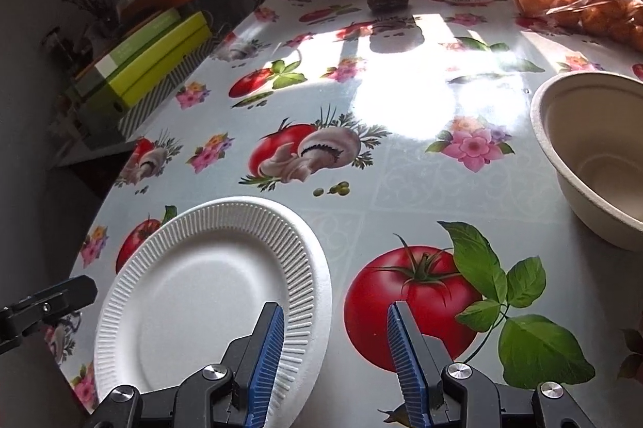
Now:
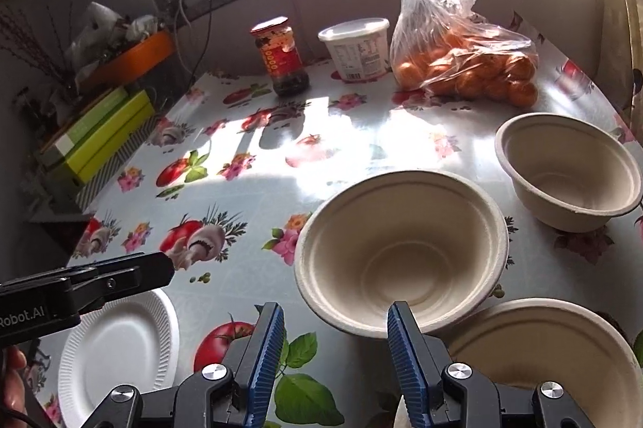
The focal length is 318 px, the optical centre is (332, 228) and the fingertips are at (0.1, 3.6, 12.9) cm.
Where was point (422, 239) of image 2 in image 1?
[618, 153]
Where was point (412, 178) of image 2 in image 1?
[609, 83]
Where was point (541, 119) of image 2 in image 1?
out of view
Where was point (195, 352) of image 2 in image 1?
[344, 295]
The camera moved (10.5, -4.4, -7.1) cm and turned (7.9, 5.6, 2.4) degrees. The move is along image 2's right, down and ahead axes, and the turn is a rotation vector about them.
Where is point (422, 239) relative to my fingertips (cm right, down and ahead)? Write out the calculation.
Same point in image 1: (618, 153)
Lens distortion: too large to triangulate
Depth by eye ≈ 23.4 cm
Right of the camera ≈ 6.8 cm
Down from the camera ≈ 0.8 cm
From the fingertips = (right, down, depth) − fingertips = (6.8, 0.8, 23.4) − (0.1, 3.6, 12.9) = (6.7, -2.8, 10.5) cm
If I closed now, would that point be between the fingertips? no
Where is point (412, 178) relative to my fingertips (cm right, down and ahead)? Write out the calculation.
Same point in image 1: (609, 83)
Lens distortion: too large to triangulate
Depth by eye ≈ 22.5 cm
Right of the camera ≈ 5.8 cm
Down from the camera ≈ -3.7 cm
From the fingertips = (right, down, depth) − fingertips = (5.8, -3.7, 22.5) − (0.1, 3.6, 12.9) = (5.7, -7.3, 9.6) cm
If I closed now, would that point be between the fingertips? no
